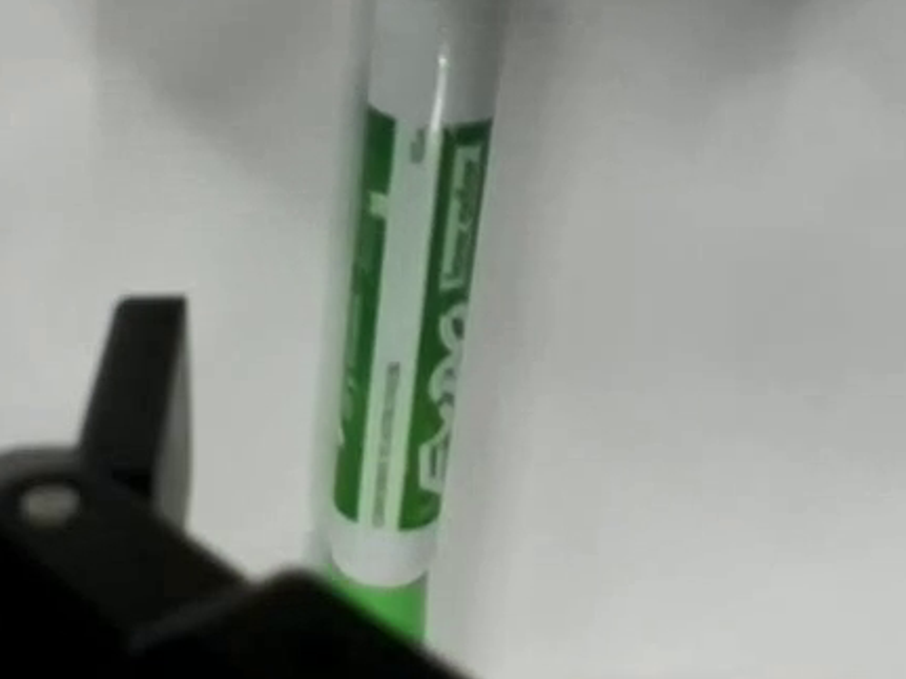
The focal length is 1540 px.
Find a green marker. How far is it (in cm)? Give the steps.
Position in the image: (415, 221)
Endpoints: (348, 295), (467, 307)
Apparent size = √((467 - 348)² + (307 - 295)²) = 120 px
Actual size ≈ 1.7 cm
Depth = focal length × actual size / apparent size = 1540 × 1.7 / 120 = 21.8 cm
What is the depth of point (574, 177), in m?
0.229
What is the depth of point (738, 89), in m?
0.223
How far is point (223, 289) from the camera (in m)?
0.236
